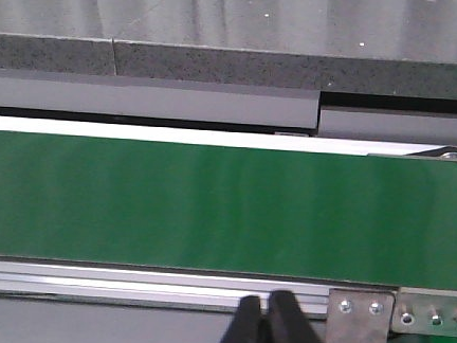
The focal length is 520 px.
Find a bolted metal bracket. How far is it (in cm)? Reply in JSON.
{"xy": [359, 314], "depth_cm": 27.5}
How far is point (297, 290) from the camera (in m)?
0.273
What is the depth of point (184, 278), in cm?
27.4
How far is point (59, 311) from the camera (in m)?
0.325
